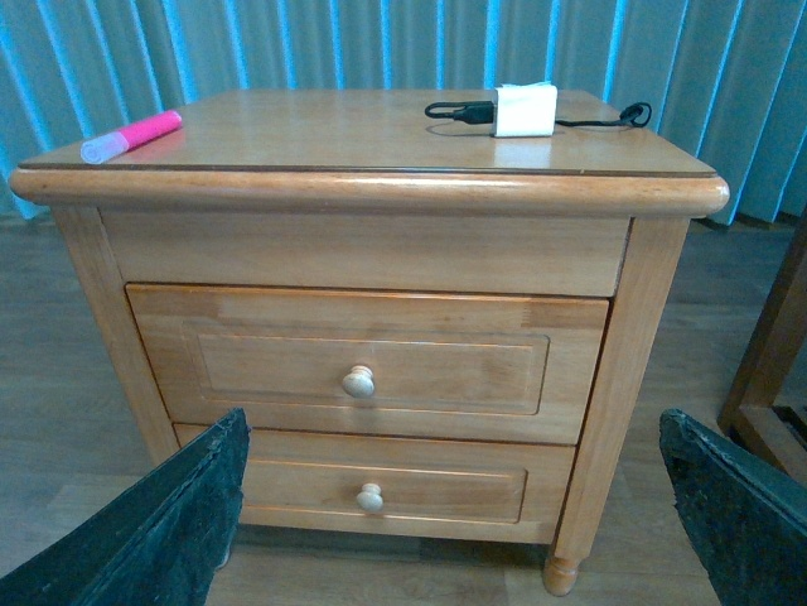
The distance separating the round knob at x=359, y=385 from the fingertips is 311 millimeters.
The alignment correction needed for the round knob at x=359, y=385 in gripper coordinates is 45 millimeters left and 187 millimeters down.
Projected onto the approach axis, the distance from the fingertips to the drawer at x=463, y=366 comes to 252 millimeters.
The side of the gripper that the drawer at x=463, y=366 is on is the right.
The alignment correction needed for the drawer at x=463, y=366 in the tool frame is 39 millimeters right and 174 millimeters down.
